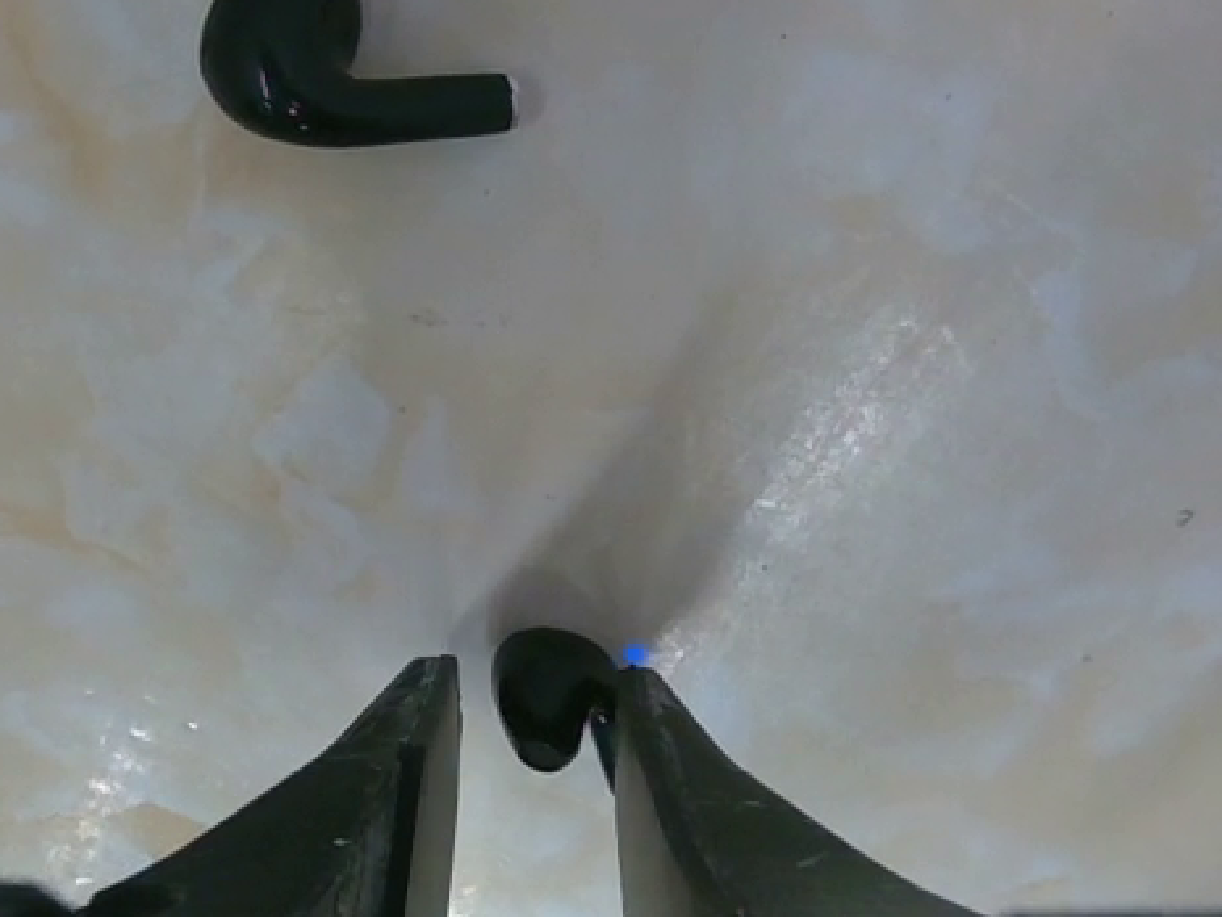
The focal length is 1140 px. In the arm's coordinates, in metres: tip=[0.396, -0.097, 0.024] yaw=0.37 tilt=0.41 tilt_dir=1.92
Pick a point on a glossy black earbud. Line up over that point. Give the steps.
Glossy black earbud: at (279, 43)
Going straight down, the gripper lands at: (525, 676)
Offset right in the picture ≈ -0.024 m
Offset up in the picture ≈ 0.078 m
Picture right, in the arm's axes = (cos(yaw), sin(yaw)) = (cos(0.37), sin(0.37)) = (0.932, 0.362)
Picture up, in the arm's axes = (-sin(yaw), cos(yaw)) = (-0.362, 0.932)
Move = offset right · picture right + offset up · picture up = -0.024 · (0.932, 0.362) + 0.078 · (-0.362, 0.932) = (-0.051, 0.064) m
Target = tip + move = (0.396, -0.097) + (-0.051, 0.064) = (0.345, -0.033) m
Length of the move = √((-0.051)² + 0.064²) = 0.082 m
Lined up before moving (within 0.02 m)? 0.082 ≥ 0.02, so no
